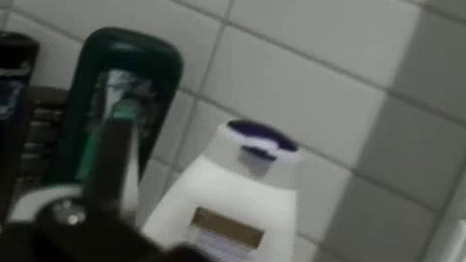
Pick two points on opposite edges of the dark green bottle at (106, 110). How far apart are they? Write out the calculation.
Physical size: about 8.2 cm
Edge pixels: (69, 100), (161, 126)
Apparent size = sqrt((161 - 69)^2 + (126 - 100)^2) = 96 px
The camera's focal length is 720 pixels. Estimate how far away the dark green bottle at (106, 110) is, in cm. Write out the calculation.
Depth = focal length * physical size / apparent size = 720 * 8.2 / 96 = 61.5 cm
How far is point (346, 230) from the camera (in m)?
0.62
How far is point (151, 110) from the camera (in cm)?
60.2
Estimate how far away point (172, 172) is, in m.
0.69
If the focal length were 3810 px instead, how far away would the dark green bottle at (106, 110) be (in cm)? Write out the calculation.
Depth = focal length * physical size / apparent size = 3810 * 8.2 / 96 = 325.4 cm
